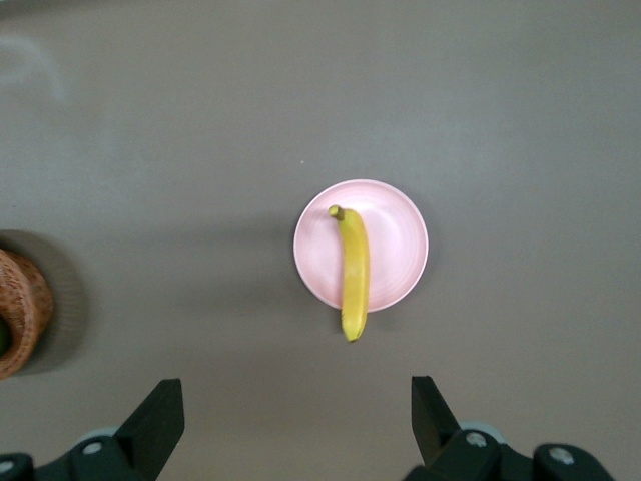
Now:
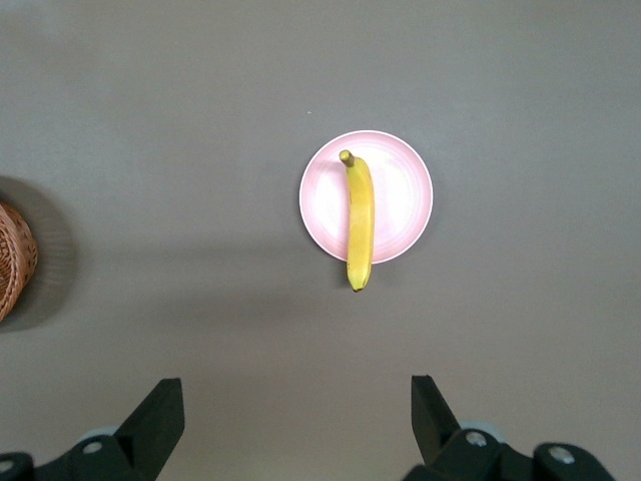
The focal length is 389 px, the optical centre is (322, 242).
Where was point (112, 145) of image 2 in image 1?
[116, 199]
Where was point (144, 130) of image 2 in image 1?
[145, 184]
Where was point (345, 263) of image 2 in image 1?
[340, 311]
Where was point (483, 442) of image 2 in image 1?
on the gripper
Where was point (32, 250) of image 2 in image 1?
[47, 299]
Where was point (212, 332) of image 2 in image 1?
[216, 375]
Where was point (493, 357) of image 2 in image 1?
[496, 401]
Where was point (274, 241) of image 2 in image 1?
[272, 287]
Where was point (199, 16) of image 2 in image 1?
[193, 73]
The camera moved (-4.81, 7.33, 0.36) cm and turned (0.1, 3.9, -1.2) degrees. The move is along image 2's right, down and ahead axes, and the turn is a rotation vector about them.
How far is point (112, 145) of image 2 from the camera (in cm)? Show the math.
In image 1: (116, 199)
Lens distortion: small
Without the rotation = (116, 199) rotated by (-0.1, -3.9, 1.2) degrees = (82, 193)
Parallax in y = 193 − 145 = 48 px
Pixels from centre = 193 − 242 = -49 px
Depth = (focal length × move down − pixels from centre × move ahead) ÷ parallax = (389 × 7.33 − (-49) × 0.36) ÷ 48 = (2851.37 − (-17.64)) ÷ 48 = 2869.01 ÷ 48 = 59.8 cm
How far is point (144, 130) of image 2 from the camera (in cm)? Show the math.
In image 1: (145, 184)
Lens distortion: small
Without the rotation = (145, 184) rotated by (-0.1, -3.9, 1.2) degrees = (113, 179)
Parallax in y = 179 − 130 = 49 px
Pixels from centre = 179 − 242 = -63 px
Depth = (focal length × move down − pixels from centre × move ahead) ÷ parallax = (389 × 7.33 − (-63) × 0.36) ÷ 49 = (2851.37 − (-22.68)) ÷ 49 = 2874.05 ÷ 49 = 58.7 cm
